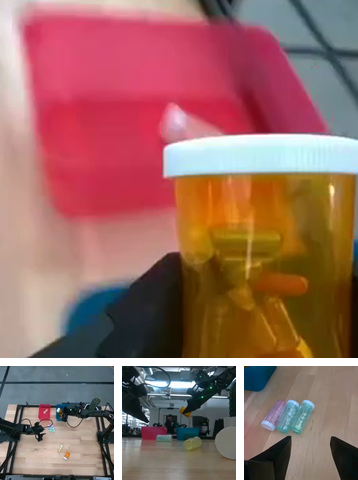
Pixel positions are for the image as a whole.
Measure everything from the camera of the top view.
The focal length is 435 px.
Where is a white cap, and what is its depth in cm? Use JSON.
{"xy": [265, 156], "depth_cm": 8.0}
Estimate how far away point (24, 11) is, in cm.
36.4
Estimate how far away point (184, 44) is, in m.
0.331
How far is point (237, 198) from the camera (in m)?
0.082
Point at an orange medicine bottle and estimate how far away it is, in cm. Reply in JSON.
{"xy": [265, 311], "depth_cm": 8.1}
